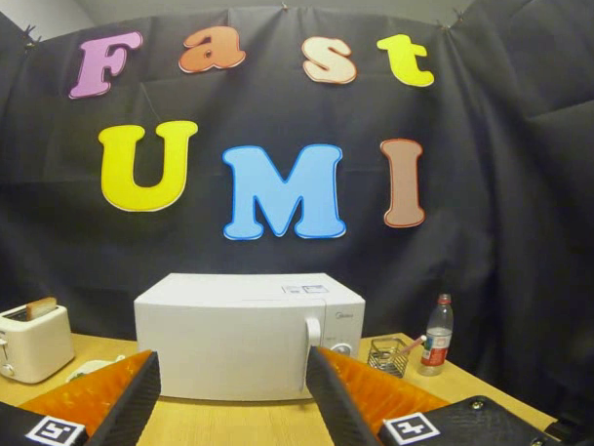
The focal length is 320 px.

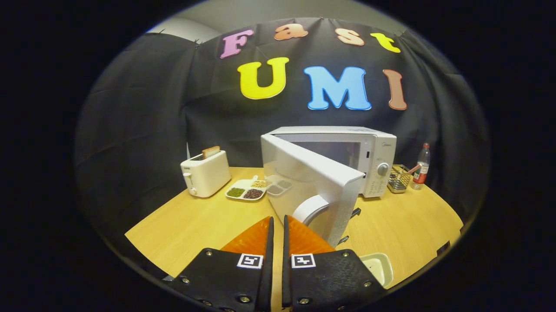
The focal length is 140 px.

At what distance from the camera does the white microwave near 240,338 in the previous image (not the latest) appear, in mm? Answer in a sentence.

As far as I can tell, the white microwave near 240,338 in the previous image (not the latest) is 493 millimetres from the camera.

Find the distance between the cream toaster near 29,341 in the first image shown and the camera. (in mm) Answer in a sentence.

The depth at the cream toaster near 29,341 in the first image shown is 399 millimetres.

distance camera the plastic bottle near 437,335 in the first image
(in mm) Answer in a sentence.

Measured from the camera, the plastic bottle near 437,335 in the first image is 607 millimetres away.

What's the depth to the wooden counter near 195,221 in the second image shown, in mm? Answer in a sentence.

The range from the camera to the wooden counter near 195,221 in the second image shown is 334 millimetres.

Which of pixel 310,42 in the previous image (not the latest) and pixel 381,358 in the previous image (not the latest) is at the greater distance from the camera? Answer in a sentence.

Comparing how far pixel 310,42 in the previous image (not the latest) and pixel 381,358 in the previous image (not the latest) are from the camera, the farther is pixel 310,42 in the previous image (not the latest).

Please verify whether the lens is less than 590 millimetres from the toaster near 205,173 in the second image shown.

yes

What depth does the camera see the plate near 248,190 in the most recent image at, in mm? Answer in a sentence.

The z-distance from the camera to the plate near 248,190 in the most recent image is 518 millimetres.

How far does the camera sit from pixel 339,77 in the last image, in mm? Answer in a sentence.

Pixel 339,77 in the last image is at a depth of 582 millimetres.

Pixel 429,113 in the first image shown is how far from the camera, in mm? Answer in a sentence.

Relative to the camera, pixel 429,113 in the first image shown sits at a depth of 975 millimetres.

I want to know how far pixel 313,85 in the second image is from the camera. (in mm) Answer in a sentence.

The z-distance from the camera to pixel 313,85 in the second image is 633 millimetres.

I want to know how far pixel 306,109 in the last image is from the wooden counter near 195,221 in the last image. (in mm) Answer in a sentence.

The vector from pixel 306,109 in the last image to the wooden counter near 195,221 in the last image has a length of 737 millimetres.

